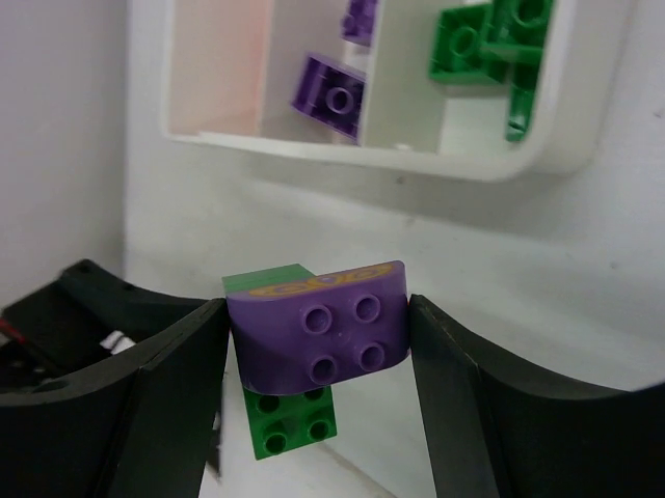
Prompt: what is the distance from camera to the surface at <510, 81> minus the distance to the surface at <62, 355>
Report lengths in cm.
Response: Approx. -4.8 centimetres

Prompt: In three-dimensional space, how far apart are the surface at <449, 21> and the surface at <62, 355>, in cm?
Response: Approx. 27.6 centimetres

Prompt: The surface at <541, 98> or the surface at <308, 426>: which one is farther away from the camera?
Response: The surface at <308, 426>

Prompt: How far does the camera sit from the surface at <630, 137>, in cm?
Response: Approx. 16.8 centimetres

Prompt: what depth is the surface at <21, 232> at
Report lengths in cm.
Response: Approx. 61.8 centimetres

